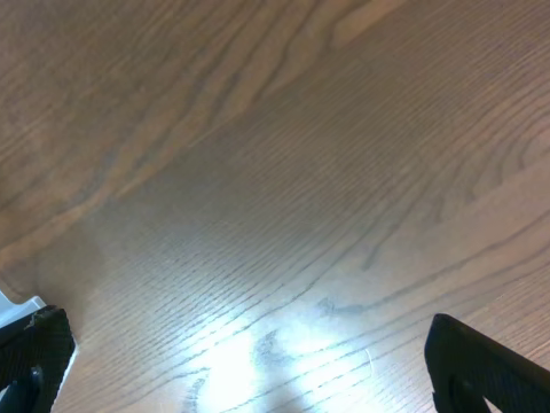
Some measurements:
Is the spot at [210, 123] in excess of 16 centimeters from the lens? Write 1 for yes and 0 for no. 1
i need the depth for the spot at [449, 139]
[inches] About 13.2 inches from the camera.
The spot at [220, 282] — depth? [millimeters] It's about 333 millimeters away.
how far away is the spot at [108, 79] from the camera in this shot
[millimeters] The camera is 290 millimeters from the spot at [108, 79].
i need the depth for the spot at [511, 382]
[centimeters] 6.9 centimeters or so.
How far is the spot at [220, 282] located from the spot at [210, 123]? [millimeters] Approximately 140 millimeters.
